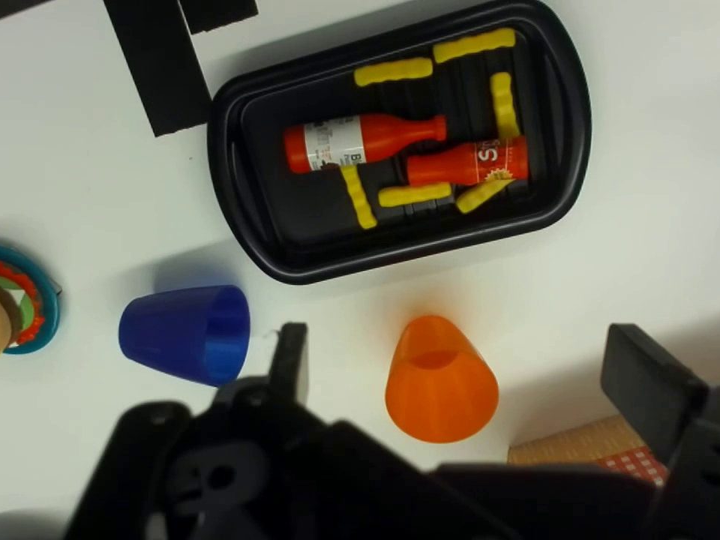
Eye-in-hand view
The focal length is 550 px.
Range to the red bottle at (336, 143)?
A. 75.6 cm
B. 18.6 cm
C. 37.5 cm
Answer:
C
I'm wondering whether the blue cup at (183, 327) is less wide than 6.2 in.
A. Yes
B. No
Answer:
A
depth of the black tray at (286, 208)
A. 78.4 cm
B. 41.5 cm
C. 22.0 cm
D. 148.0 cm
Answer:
B
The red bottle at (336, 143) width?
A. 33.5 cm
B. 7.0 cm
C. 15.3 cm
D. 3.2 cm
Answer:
D
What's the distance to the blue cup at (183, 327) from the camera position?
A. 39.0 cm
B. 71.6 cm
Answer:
A
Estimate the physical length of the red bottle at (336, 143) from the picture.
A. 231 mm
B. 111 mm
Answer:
B
